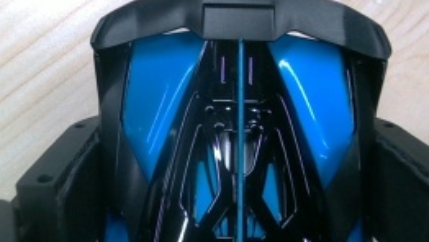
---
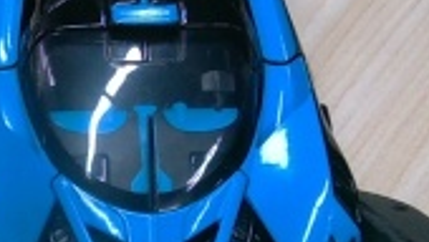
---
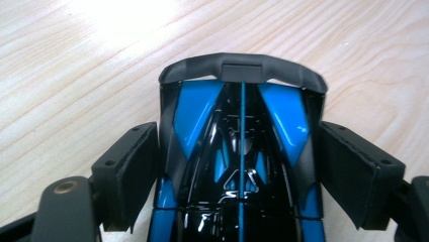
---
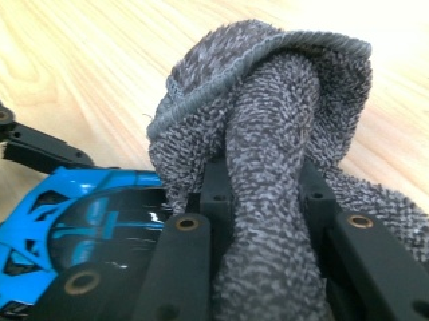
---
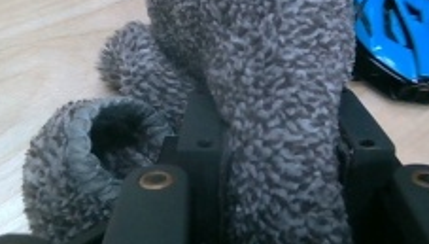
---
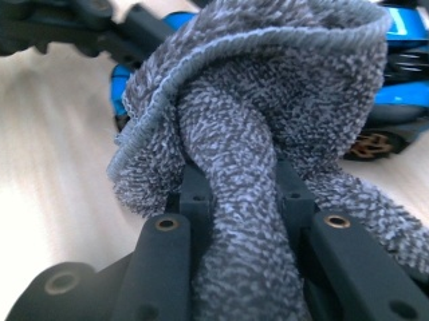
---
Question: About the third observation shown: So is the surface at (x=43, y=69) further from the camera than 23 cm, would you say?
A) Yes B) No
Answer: B

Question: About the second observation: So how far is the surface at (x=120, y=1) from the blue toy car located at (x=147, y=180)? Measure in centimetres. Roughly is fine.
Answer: 3 cm

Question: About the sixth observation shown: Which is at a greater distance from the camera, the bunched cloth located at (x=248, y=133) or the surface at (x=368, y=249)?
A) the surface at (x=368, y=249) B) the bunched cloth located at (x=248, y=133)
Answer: B

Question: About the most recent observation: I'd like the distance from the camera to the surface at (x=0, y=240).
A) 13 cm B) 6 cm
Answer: A

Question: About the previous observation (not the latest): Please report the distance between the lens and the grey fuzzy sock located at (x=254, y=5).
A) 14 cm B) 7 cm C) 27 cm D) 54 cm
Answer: B

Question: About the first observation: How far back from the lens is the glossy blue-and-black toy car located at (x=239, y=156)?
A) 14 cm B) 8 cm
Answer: B

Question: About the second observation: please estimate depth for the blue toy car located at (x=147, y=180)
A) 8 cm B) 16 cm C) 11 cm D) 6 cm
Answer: A

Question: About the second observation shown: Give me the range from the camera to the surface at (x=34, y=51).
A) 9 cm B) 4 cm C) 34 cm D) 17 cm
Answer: A

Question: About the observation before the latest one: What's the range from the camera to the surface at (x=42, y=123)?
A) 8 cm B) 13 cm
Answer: B

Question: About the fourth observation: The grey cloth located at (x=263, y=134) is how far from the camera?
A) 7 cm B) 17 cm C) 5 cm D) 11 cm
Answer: A

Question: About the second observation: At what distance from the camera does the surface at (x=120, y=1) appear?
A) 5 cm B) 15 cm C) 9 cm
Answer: C

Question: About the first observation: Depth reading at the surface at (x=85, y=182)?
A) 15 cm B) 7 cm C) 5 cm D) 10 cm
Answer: B

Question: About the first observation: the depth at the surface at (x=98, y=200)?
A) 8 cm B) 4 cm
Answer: A

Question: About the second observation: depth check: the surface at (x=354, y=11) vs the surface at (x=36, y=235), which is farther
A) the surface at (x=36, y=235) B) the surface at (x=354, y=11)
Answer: B

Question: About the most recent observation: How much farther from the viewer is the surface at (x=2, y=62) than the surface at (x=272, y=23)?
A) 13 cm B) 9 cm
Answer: A

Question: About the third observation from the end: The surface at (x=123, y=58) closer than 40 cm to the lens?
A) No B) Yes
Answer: B

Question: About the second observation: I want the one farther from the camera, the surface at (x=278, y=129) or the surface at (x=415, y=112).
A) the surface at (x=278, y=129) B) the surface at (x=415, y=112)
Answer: B

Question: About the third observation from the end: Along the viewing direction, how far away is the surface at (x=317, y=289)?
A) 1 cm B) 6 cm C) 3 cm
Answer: B

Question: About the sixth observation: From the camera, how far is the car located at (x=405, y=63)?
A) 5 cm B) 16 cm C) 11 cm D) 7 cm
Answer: C

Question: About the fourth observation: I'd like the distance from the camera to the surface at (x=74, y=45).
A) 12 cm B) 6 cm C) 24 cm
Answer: C

